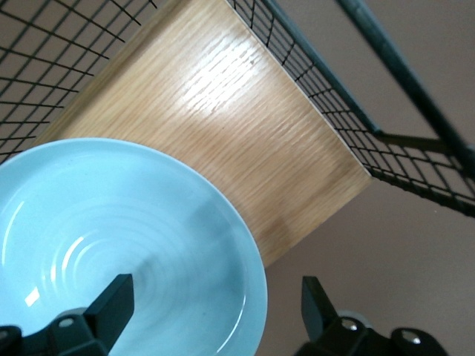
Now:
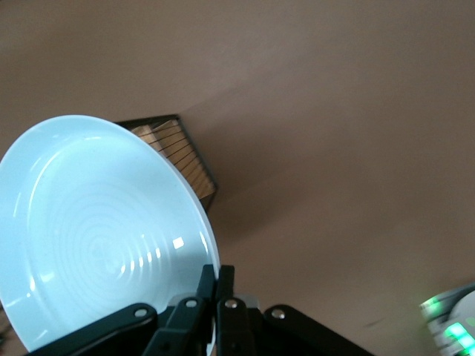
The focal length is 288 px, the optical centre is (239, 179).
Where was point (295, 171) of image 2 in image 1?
[445, 85]
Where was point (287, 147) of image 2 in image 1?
[424, 45]
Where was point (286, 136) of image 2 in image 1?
[419, 27]
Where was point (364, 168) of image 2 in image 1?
out of view
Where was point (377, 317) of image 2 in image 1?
out of view
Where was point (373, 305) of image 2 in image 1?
out of view
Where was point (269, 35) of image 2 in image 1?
out of view
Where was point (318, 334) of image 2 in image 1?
on the gripper
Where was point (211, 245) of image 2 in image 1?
moved
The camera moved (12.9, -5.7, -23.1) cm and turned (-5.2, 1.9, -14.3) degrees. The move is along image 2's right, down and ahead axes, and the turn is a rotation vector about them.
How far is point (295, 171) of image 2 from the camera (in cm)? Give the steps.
Match in image 1: (445, 85)
Lens distortion: small
With the camera's turn undone = (445, 85) rotated by (5.2, -1.9, 14.3) degrees = (456, 112)
Shift in x = 456 − 295 = 161 px
Pixels from centre = 456 − 239 = 217 px
Depth = (focal length × move right − pixels from centre × move ahead) ÷ shift = (288 × 12.9 − 217 × (-23.1)) ÷ 161 = (3715.2 − (-5012.7)) ÷ 161 = 8727.9 ÷ 161 = 54.2 cm
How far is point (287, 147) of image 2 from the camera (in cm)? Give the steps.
Match in image 1: (424, 45)
Lens distortion: small
With the camera's turn undone = (424, 45) rotated by (5.2, -1.9, 14.3) degrees = (449, 66)
Shift in x = 449 − 287 = 162 px
Pixels from centre = 449 − 239 = 210 px
Depth = (focal length × move right − pixels from centre × move ahead) ÷ shift = (288 × 12.9 − 210 × (-23.1)) ÷ 162 = (3715.2 − (-4851)) ÷ 162 = 8566.2 ÷ 162 = 52.9 cm
